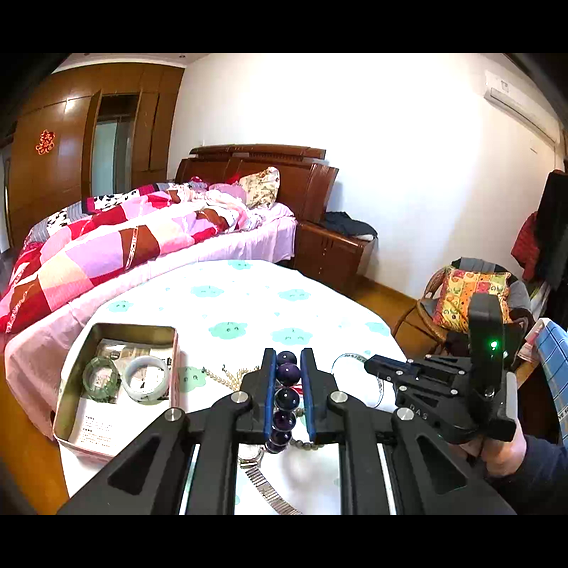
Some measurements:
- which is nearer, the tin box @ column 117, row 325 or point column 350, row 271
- The tin box @ column 117, row 325.
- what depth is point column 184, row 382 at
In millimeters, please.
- ~262 millimetres.
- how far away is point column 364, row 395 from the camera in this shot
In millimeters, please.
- ~282 millimetres.
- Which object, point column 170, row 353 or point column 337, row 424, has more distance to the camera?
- Point column 170, row 353.
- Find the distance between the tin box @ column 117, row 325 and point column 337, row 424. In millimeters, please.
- ~334 millimetres.
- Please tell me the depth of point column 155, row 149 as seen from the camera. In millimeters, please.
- ~2295 millimetres.
